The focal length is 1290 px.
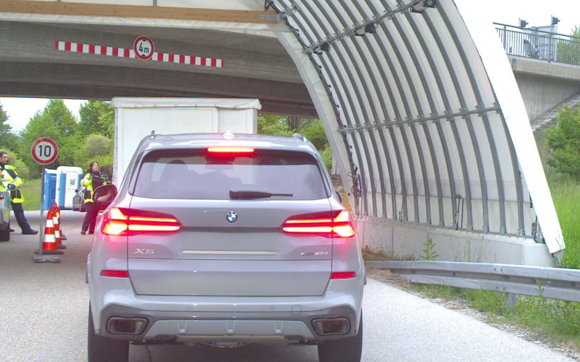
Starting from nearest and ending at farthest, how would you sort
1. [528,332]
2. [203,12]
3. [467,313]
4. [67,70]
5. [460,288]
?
[528,332], [467,313], [460,288], [203,12], [67,70]

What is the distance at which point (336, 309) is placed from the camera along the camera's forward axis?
860cm

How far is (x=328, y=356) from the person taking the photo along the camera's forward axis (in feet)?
31.4

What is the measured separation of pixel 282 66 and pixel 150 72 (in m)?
5.42

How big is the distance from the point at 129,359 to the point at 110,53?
3030cm

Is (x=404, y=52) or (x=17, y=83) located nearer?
(x=404, y=52)

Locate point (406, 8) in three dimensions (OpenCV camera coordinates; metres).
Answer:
(1.81, -2.67, 20.08)

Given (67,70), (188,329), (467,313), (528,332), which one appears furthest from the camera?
(67,70)

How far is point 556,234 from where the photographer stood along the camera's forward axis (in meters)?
16.9

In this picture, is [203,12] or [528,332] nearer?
[528,332]

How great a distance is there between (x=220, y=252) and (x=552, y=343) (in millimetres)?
4272

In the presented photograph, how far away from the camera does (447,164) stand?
21150mm

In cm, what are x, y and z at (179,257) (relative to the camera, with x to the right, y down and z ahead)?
(-73, 50, 854)

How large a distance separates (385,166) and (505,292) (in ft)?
37.0

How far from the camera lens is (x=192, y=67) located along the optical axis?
40.5 metres

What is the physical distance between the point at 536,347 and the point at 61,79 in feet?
112

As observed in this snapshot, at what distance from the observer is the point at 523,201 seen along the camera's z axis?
1818 centimetres

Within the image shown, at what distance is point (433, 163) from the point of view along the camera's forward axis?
71.6 feet

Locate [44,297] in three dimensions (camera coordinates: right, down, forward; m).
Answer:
(-2.78, 1.31, 14.67)

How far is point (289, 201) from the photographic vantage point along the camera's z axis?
8823 millimetres

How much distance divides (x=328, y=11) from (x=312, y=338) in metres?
16.1

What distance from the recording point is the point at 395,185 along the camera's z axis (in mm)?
24650

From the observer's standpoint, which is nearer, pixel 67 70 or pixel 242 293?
pixel 242 293
